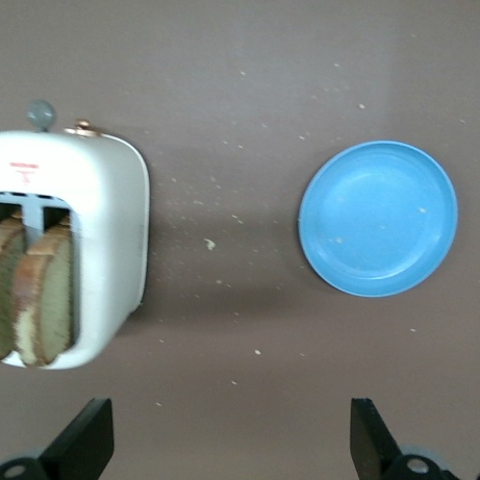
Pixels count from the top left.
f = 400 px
<question>What's the forward offset of the outer bread slice at (43, 275) from the fingertips along the tool axis? (Unit: meters)</question>
<answer>0.140 metres</answer>
<question>If I'm the end effector, what's the offset to the blue plate at (378, 213) from my fingertips? (Unit: meters)</question>
<answer>right by 0.164 metres; up by 0.083 metres; forward by 0.364 metres</answer>
<question>does the tool need to go right to center on the outer bread slice at (43, 275)</question>
<answer>no</answer>
